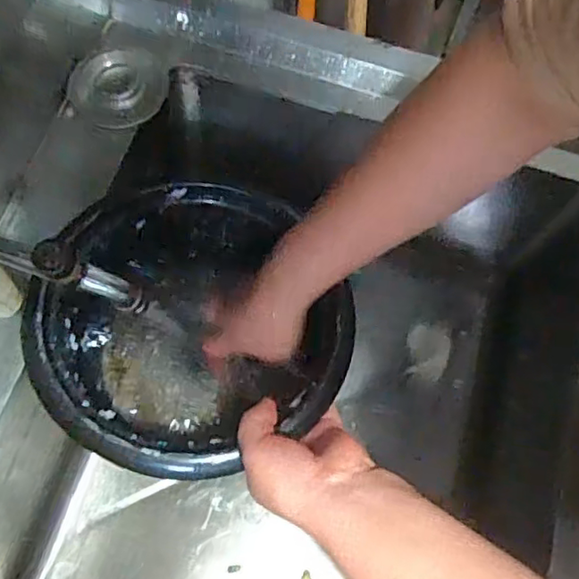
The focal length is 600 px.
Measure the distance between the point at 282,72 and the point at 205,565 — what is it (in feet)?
1.61

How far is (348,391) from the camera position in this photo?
68.2 centimetres

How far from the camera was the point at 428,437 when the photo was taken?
2.109ft

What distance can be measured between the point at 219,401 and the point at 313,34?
13.19 inches

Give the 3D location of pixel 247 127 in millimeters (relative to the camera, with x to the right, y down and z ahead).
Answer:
(-41, -157, 578)

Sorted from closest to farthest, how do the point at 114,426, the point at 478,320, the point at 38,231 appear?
1. the point at 114,426
2. the point at 38,231
3. the point at 478,320

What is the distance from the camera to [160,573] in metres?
0.61

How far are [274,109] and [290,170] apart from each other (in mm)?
66

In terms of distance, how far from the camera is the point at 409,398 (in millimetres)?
675

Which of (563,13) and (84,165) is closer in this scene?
(563,13)

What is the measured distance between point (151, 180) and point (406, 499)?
0.38 meters

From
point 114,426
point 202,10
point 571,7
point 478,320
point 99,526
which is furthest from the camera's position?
point 478,320

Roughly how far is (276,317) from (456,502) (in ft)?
0.96

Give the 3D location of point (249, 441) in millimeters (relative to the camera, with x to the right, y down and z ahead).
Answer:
(-26, 101, 395)

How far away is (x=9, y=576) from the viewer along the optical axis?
0.57 meters

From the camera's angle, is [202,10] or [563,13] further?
[202,10]

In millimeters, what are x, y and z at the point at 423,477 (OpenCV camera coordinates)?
(136, 192, 609)

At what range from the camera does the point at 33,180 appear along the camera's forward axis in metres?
0.49

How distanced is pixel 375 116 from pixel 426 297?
10.39 inches

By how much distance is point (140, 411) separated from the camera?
1.671ft

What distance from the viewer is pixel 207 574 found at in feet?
2.01

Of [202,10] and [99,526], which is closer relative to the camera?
[202,10]

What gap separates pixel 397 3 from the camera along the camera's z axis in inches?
44.73
